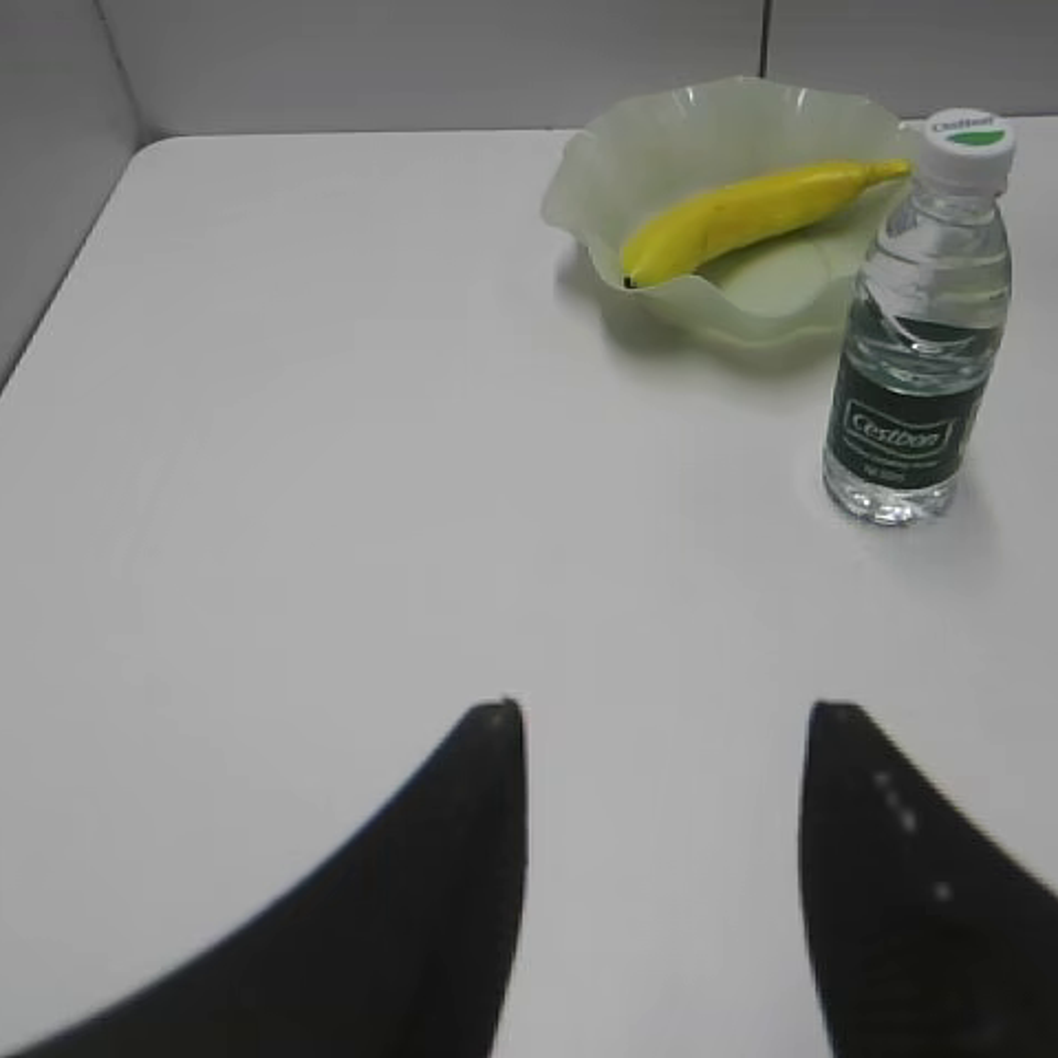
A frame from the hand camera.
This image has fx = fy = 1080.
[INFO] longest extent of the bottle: 17cm.
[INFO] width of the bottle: 5cm.
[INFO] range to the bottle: 39cm.
